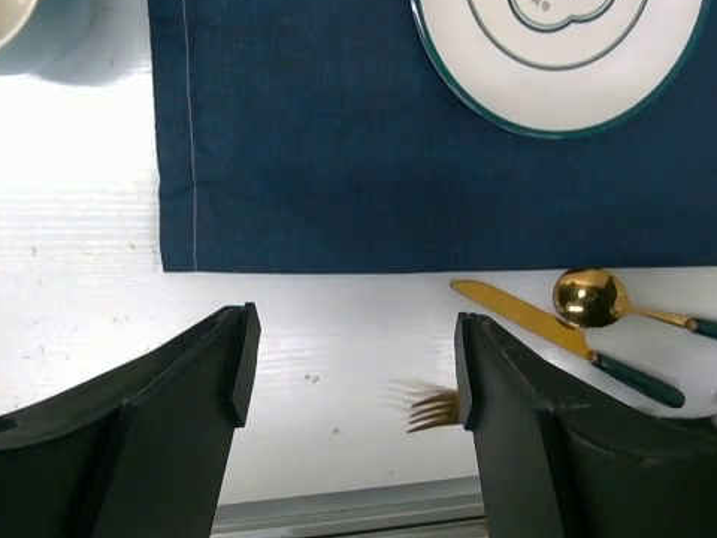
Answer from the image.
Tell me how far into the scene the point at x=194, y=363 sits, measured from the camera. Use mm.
The point at x=194, y=363 sits about 111 mm away.
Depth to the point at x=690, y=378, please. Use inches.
16.2 in.
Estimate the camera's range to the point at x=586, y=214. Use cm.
Around 36.6 cm.
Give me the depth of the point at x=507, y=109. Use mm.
Looks like 333 mm.
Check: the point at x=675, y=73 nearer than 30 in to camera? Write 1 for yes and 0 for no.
1
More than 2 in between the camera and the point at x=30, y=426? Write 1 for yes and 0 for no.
1
